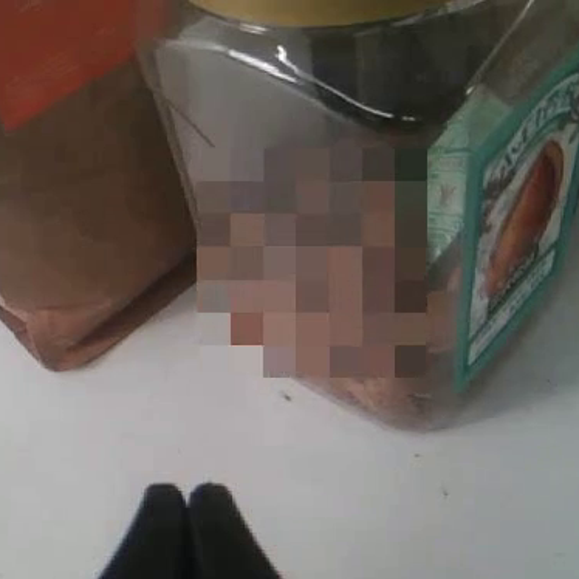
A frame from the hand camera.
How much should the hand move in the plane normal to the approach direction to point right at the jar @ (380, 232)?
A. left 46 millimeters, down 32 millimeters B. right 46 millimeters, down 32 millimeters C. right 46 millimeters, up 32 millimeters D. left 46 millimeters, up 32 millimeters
C
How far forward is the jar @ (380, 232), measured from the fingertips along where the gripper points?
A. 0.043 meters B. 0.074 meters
B
